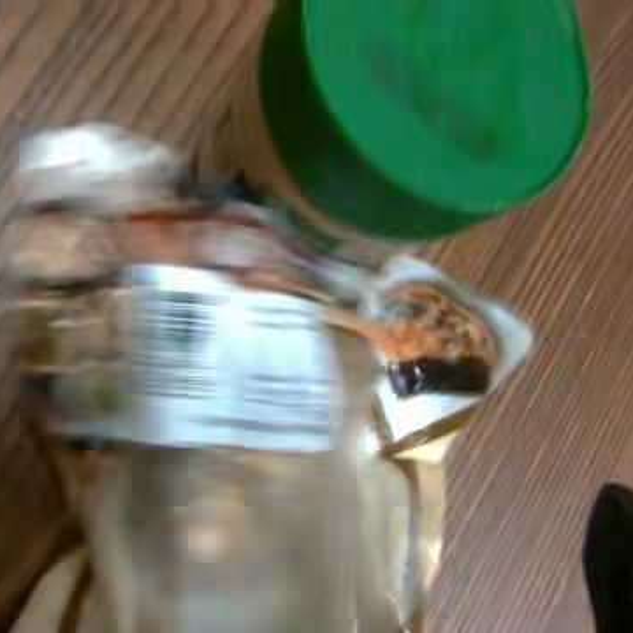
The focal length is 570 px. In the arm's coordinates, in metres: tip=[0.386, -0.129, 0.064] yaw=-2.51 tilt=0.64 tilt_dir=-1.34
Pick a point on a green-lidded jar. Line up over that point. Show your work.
Green-lidded jar: pixel (421, 106)
Going straight down, the gripper lands at: (197, 485)
Offset right in the image: about 0.031 m
Offset up in the image: about 0.075 m
Image right, in the arm's axes = (cos(yaw), sin(yaw)) = (cos(-2.51), sin(-2.51)) = (-0.807, -0.590)
Image up, in the arm's axes = (-sin(yaw), cos(yaw)) = (0.590, -0.807)
Move = offset right * image right + offset up * image up = 0.031 * (-0.807, -0.590) + 0.075 * (0.590, -0.807) = (0.019, -0.079) m
Goal = tip + move = (0.386, -0.129) + (0.019, -0.079) = (0.405, -0.208) m
Length of the move = sqrt(0.019^2 + (-0.079)^2) = 0.081 m
Lined up before moving (within 0.02 m)? 0.081 >= 0.02, so no
